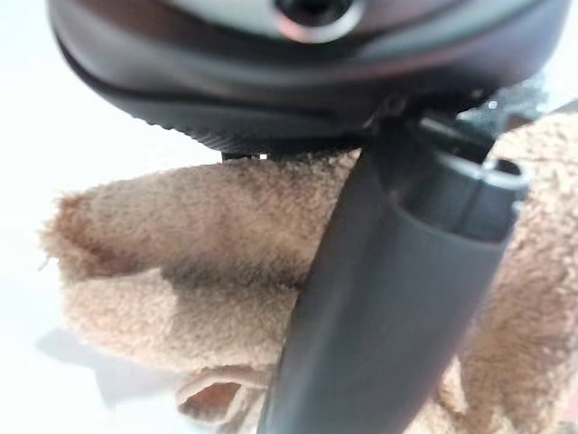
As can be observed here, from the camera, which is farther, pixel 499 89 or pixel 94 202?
pixel 94 202

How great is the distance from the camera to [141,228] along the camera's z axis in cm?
7.4

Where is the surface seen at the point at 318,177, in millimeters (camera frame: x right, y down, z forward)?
(4, -13, 67)

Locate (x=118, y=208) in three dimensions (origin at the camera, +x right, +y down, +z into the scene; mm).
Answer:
(-50, -6, 75)

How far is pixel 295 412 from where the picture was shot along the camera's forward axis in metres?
0.063

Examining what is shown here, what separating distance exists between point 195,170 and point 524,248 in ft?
0.281

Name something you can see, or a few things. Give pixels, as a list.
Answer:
- cloth (181,261)

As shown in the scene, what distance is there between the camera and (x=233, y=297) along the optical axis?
0.073 metres

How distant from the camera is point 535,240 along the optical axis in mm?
65

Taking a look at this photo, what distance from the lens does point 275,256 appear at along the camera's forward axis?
2.86 inches

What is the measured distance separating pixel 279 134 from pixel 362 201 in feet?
0.087

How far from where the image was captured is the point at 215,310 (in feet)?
0.238

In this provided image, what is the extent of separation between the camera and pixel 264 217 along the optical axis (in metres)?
0.070

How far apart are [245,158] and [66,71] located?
133mm

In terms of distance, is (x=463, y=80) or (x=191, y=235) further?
(x=191, y=235)

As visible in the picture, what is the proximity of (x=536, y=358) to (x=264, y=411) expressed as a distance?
0.072 metres

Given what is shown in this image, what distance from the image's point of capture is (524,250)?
0.066 m
